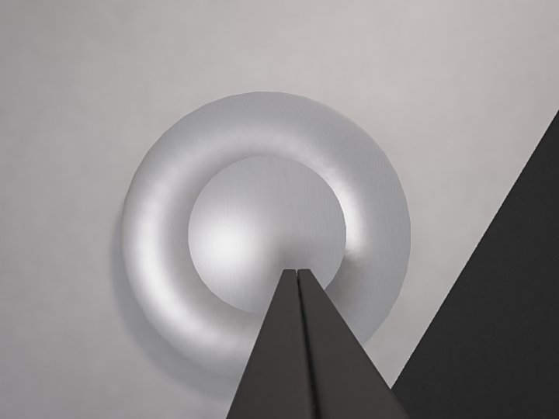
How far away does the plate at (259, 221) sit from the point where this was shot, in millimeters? 203 mm
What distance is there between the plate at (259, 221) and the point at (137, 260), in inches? 3.9 in
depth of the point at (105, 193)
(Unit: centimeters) 20.5 cm
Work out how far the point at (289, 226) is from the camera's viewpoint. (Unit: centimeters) 20.4 cm
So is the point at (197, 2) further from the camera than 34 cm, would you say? No
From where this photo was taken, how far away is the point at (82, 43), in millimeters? 206 mm
